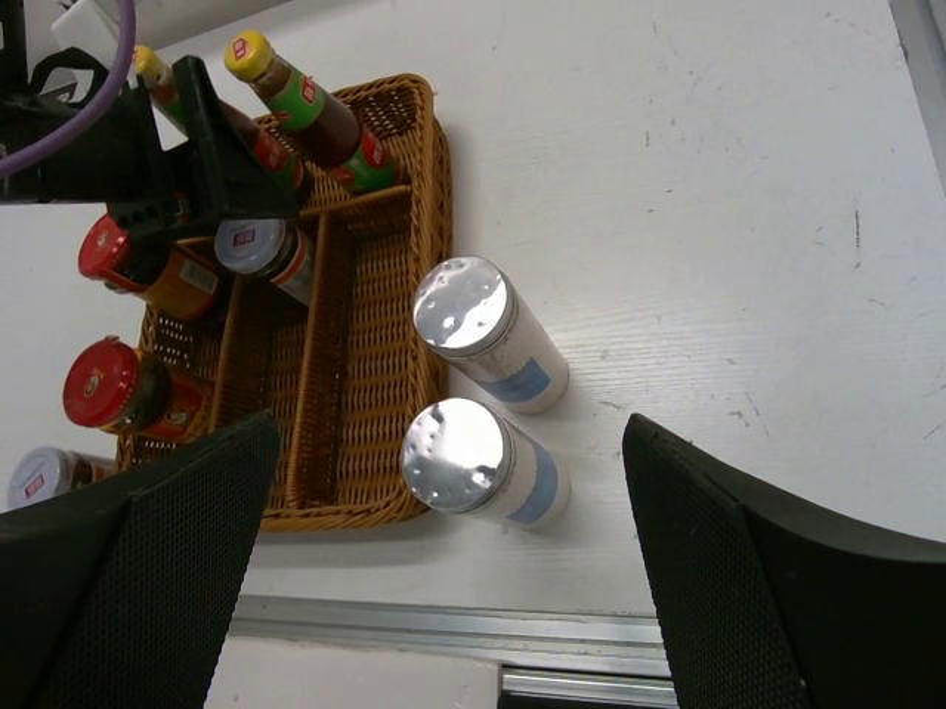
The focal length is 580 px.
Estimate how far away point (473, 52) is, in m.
0.58
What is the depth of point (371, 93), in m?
0.53
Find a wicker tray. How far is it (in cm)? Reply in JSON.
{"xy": [343, 372], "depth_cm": 50.1}
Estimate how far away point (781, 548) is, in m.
0.07
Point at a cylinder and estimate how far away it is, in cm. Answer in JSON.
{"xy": [475, 321], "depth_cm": 31.2}
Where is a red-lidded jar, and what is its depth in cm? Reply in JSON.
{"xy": [120, 390], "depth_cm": 40.4}
